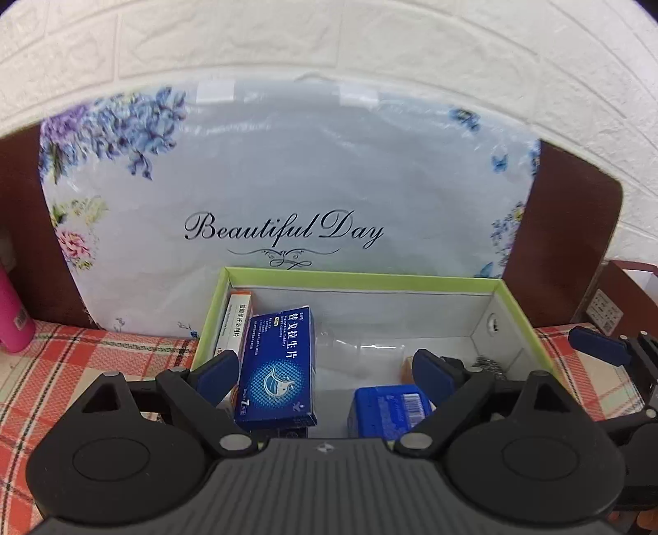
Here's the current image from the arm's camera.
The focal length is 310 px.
Relative to the camera, the barcode at (414, 409) sits at a depth of 19.9 cm.
Measured from the camera, the farther of the green box at (362, 280) and the white brick wall at (329, 41) is the green box.
Looking through the camera, the point at (244, 196) is about 23.2 cm away.
Of the blue medicine carton at (280, 366) and the point at (271, 294), the camera is farther from the point at (271, 294).
